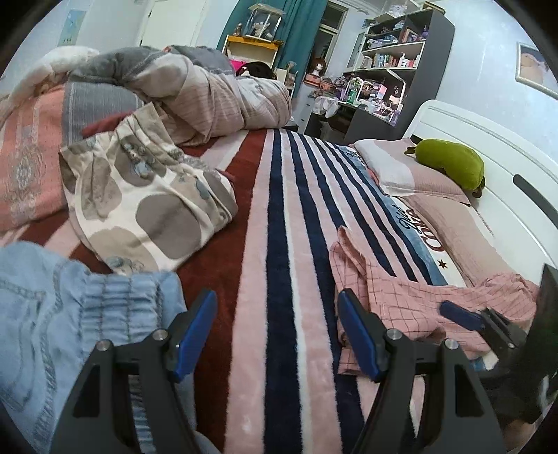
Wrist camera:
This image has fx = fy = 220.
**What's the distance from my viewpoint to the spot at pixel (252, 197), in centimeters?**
About 40.8 centimeters

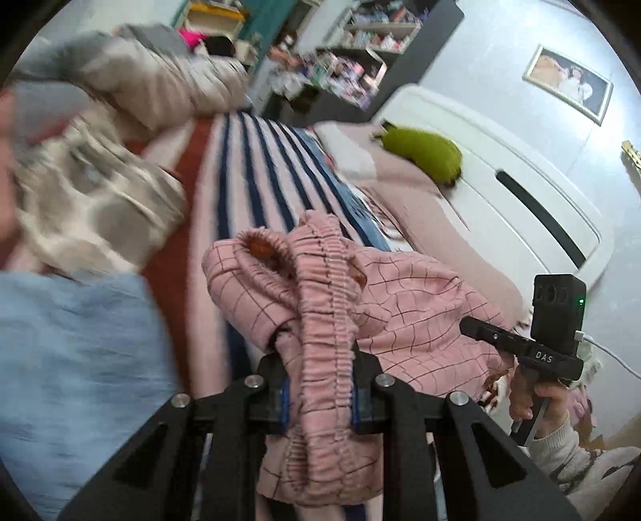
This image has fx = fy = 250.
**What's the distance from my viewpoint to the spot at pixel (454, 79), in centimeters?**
About 100.5 centimeters

